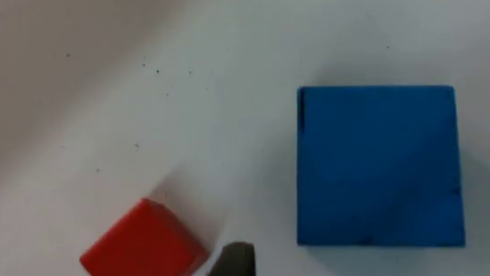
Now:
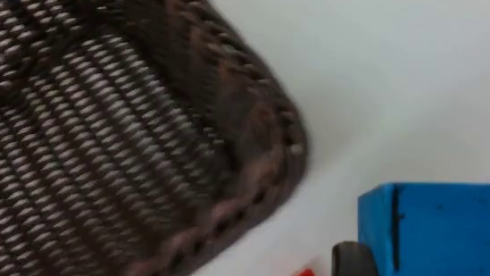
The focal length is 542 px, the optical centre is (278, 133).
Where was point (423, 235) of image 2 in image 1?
moved
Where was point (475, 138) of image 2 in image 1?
out of view
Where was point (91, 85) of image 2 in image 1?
out of view
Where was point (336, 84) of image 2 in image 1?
out of view
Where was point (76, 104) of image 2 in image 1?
out of view
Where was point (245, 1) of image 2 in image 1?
out of view
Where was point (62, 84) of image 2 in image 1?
out of view
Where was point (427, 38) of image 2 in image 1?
out of view
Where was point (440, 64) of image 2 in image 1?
out of view
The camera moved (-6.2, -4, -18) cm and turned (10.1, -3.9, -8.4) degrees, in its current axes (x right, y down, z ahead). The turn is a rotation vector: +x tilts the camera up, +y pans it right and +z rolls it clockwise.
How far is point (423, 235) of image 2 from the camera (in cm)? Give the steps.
Match in image 1: it moved, so can't triangulate
Depth by eye ≈ 9.4 cm
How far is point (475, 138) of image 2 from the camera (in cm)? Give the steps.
Match in image 1: out of view, so can't triangulate
Depth by eye ≈ 42.6 cm
